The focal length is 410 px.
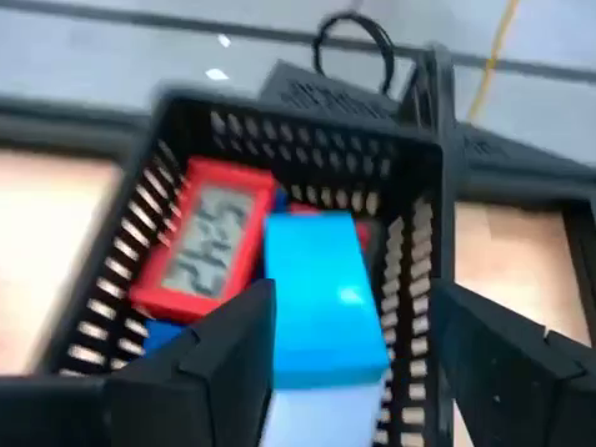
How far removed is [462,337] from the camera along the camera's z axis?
85 millimetres

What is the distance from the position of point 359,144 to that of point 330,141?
0.01 meters

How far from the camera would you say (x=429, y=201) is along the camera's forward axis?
0.529 feet

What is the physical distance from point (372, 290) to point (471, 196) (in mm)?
76

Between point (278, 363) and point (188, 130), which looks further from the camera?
point (188, 130)

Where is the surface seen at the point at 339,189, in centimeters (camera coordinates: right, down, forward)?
(2.0, -1.6, 19.1)

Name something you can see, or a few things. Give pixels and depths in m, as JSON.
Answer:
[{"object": "red digital clock", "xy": [205, 254], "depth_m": 0.151}, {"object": "tray", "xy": [300, 124], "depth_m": 0.166}, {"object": "blue block", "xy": [285, 310], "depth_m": 0.142}]

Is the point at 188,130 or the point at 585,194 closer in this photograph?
the point at 188,130

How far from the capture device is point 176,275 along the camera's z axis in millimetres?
146

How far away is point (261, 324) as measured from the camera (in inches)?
3.46

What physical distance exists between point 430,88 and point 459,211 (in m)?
0.07

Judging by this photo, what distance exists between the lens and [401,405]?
137 mm

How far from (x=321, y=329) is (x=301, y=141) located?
3.07 inches

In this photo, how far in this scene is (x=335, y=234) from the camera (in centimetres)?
16.4

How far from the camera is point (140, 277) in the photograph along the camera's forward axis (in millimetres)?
144

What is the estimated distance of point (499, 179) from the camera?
201 millimetres

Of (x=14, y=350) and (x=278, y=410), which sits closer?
(x=278, y=410)

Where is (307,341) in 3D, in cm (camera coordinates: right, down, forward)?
(0.3, 4.0, 13.7)
